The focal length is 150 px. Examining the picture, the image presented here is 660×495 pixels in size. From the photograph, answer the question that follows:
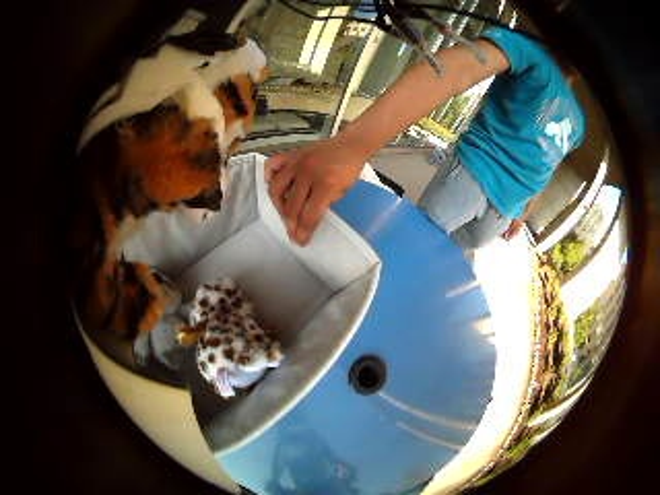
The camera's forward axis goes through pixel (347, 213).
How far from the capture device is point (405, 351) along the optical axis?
0.24m

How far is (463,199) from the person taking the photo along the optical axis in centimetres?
42.0

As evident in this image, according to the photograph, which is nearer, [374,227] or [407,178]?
[374,227]

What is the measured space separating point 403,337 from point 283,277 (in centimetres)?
25.7

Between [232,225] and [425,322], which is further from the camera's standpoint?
[425,322]

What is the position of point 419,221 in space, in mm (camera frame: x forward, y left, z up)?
(501, -261, 24)

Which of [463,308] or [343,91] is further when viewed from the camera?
[343,91]

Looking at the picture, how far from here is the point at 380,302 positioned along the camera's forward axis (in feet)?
0.95

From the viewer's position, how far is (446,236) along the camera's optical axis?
20.27 inches

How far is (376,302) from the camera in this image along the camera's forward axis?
0.29 m

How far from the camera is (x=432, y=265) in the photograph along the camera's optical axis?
0.40m

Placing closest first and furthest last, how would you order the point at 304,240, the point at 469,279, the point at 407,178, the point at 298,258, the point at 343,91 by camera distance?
1. the point at 304,240
2. the point at 298,258
3. the point at 469,279
4. the point at 343,91
5. the point at 407,178

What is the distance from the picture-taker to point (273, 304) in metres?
0.20

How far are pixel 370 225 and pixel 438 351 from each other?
1.162ft

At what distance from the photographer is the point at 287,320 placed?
0.646ft

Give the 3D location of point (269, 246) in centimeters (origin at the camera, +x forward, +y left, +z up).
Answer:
(24.9, 12.8, -3.1)

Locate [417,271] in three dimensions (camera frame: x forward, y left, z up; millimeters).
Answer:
(370, -191, -110)

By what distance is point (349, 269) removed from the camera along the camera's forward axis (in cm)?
21.5

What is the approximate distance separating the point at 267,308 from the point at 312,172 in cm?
19.5

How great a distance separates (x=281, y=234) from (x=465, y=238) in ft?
2.24

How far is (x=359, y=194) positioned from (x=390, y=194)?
0.437 ft

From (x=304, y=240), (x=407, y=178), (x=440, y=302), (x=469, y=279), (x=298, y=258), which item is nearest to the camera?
(x=304, y=240)

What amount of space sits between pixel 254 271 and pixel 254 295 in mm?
39
